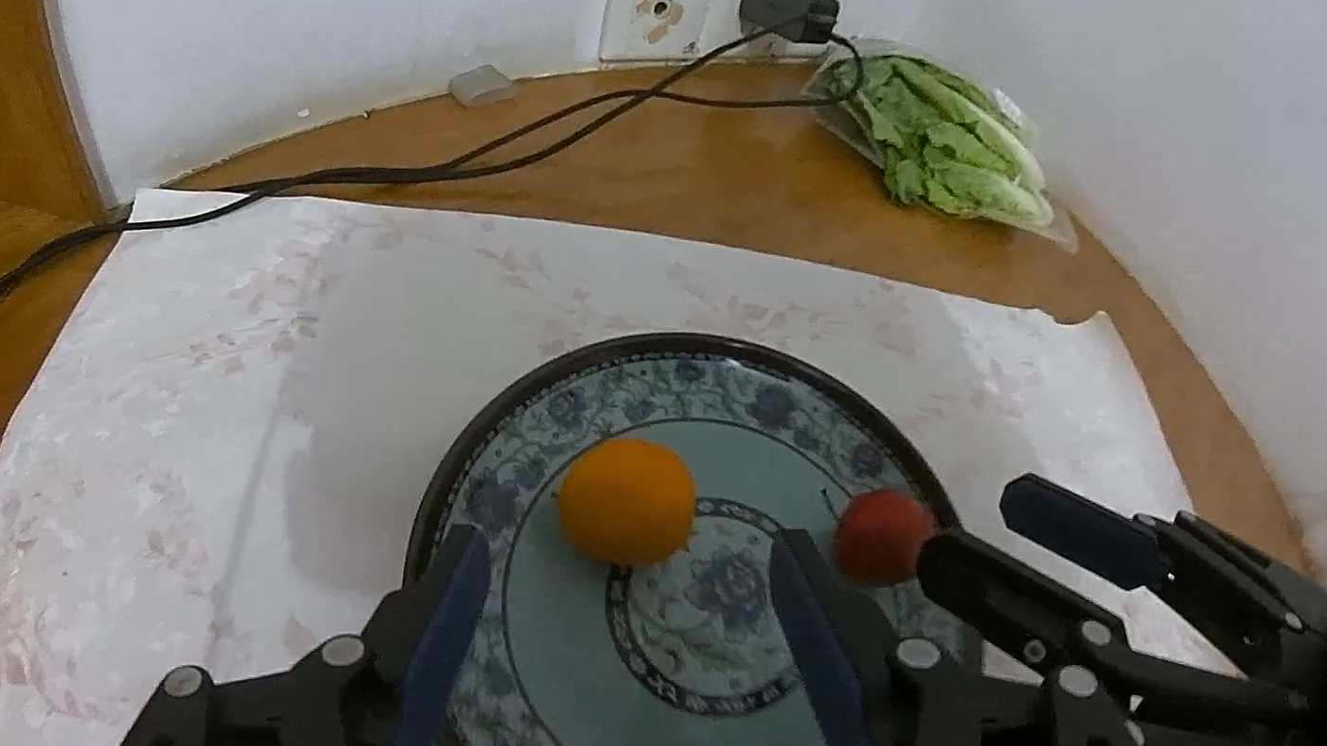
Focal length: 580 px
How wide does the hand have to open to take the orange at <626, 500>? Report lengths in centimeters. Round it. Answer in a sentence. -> The estimated width of the orange at <626, 500> is 3 centimeters.
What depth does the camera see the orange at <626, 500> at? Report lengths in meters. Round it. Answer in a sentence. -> The estimated depth of the orange at <626, 500> from the camera is 0.14 meters.
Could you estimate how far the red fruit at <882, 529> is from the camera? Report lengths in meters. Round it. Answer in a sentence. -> The red fruit at <882, 529> sits 0.15 meters from the camera.
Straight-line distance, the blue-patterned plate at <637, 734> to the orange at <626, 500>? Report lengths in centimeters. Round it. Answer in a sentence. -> The vector from the blue-patterned plate at <637, 734> to the orange at <626, 500> has a length of 6 centimeters.
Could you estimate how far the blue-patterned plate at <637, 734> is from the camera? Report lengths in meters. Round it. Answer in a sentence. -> The blue-patterned plate at <637, 734> lies at roughly 0.13 meters from the camera.
